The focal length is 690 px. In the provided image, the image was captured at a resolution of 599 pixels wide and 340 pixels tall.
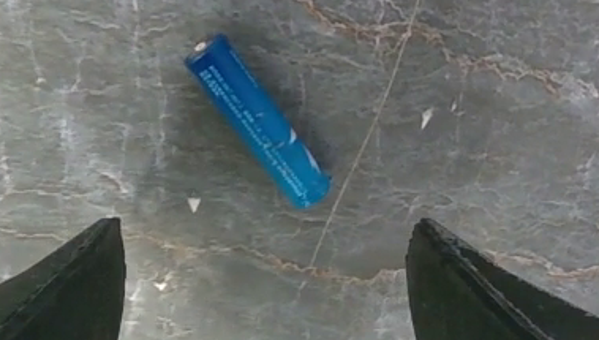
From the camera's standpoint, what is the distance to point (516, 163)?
0.167 metres

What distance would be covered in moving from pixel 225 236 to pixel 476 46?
73 mm

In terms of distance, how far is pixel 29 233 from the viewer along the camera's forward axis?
159 mm

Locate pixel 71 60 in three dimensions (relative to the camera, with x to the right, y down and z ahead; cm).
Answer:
(-4.9, -2.4, 14.5)

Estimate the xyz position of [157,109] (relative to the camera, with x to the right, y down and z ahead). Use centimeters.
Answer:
(-3.2, -1.3, 15.1)

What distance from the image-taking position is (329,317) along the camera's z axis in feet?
0.583

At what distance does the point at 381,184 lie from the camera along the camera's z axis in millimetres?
165

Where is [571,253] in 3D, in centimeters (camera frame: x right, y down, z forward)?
(7.0, 2.2, 17.9)

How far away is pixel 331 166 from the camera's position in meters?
0.162

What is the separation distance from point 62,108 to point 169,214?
3.5 centimetres

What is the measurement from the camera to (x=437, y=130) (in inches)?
6.34

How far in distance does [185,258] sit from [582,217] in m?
0.100

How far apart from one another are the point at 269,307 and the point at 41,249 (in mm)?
58

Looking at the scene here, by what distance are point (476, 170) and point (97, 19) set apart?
0.094 m

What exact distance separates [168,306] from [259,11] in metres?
0.076

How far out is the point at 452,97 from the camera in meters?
0.158

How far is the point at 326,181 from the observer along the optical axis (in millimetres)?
154

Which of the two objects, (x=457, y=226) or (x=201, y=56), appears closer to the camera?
(x=201, y=56)

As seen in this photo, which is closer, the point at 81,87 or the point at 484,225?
the point at 81,87

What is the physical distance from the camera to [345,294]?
6.92 inches

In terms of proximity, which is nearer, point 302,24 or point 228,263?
point 302,24
